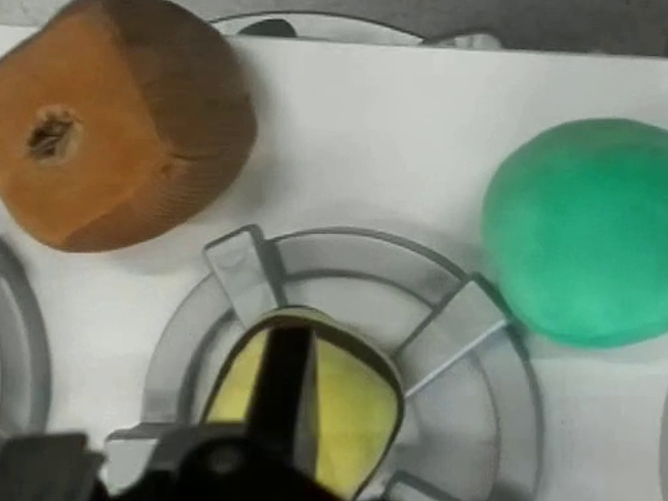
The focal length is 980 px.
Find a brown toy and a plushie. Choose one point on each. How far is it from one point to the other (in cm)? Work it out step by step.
Brown toy: at (110, 128), depth ≈ 28.1 cm
Plushie: at (605, 231), depth ≈ 25.7 cm
Offset across the image ≈ 14.1 cm
Depth offset = 28.1 − 25.7 = 2.4 cm
Total distance = √(offset across the image² + depth offset²) = √(14.1² + 2.4²) = 14.3 cm
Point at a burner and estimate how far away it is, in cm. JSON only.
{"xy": [453, 334], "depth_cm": 29.6}
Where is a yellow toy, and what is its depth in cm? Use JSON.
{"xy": [357, 404], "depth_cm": 26.4}
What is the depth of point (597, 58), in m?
0.308
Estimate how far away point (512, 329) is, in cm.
31.3
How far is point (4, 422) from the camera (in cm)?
34.8
